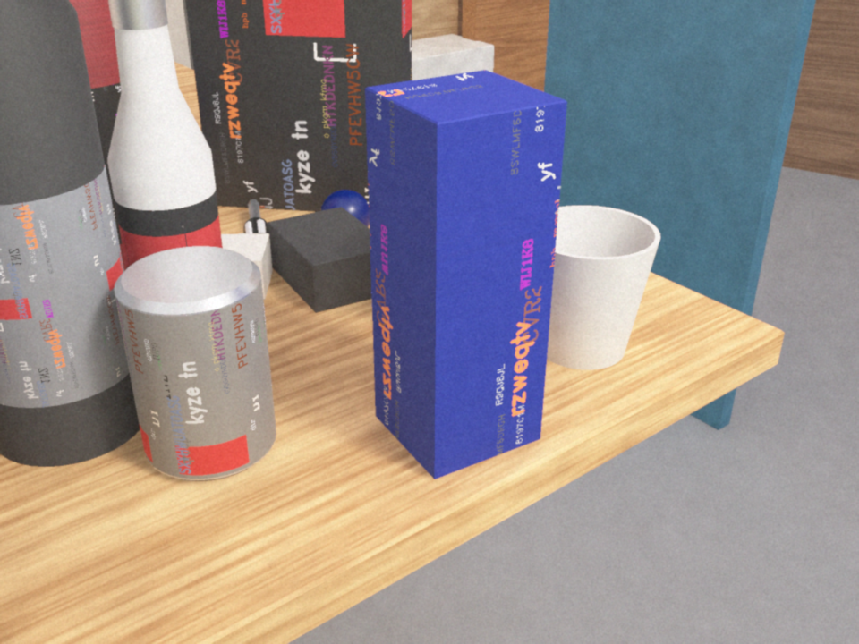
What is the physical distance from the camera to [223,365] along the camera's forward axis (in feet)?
1.501

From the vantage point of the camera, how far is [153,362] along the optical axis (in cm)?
45.2

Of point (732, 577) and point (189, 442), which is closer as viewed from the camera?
point (189, 442)

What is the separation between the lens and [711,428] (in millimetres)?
1953

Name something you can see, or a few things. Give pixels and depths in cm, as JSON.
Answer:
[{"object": "box", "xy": [323, 258], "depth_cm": 64.7}]

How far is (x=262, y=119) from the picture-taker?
0.787m

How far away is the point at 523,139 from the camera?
16.67 inches

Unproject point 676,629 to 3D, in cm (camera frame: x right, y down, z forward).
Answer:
(40.3, 50.1, 147.3)

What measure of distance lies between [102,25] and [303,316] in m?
0.236

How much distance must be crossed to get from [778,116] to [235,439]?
4.613ft

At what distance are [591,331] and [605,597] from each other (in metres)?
1.084

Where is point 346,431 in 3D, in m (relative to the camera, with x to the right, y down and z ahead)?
(-0.049, 0.064, 0.532)

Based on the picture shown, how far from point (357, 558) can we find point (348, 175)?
0.437 meters

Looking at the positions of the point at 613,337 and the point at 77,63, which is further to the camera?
the point at 613,337

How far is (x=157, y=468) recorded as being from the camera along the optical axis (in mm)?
492

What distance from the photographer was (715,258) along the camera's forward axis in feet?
5.940

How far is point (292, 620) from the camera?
0.426 metres
